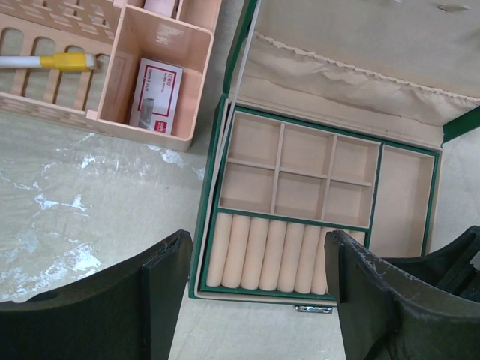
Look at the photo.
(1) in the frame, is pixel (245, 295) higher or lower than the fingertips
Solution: Lower.
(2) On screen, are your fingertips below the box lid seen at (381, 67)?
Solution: Yes.
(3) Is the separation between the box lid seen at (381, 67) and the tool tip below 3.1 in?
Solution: No.
